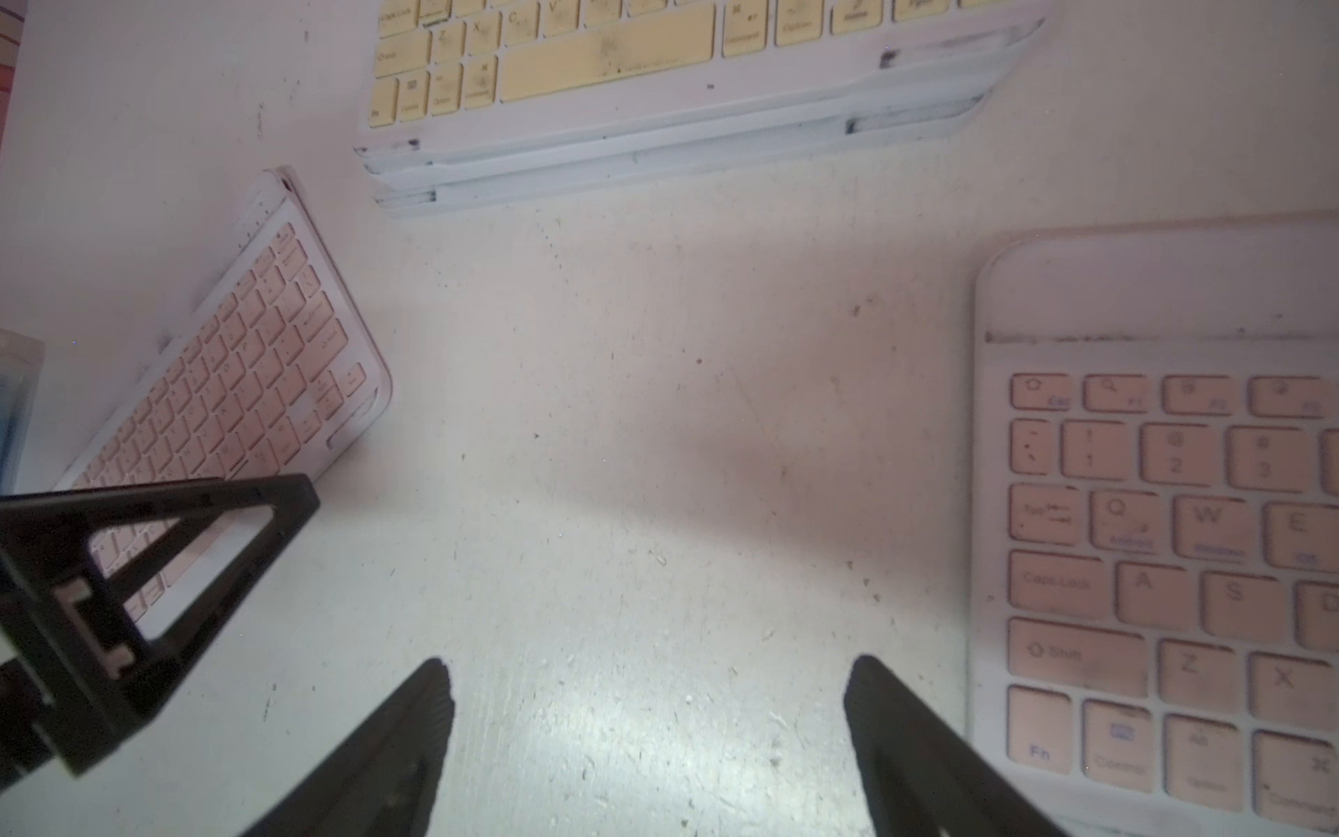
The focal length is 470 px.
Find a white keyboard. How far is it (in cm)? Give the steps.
Position in the image: (518, 97)
Opposite edges: (363, 106), (974, 106)
Apparent span = 974 - 363 = 611 px
Real span ≈ 23.1 cm
Distance = focal length * real span / apparent span = 470 * 23.1 / 611 = 17.8 cm
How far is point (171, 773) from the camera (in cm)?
23.9
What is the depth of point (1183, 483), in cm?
12.6
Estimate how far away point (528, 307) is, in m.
0.20
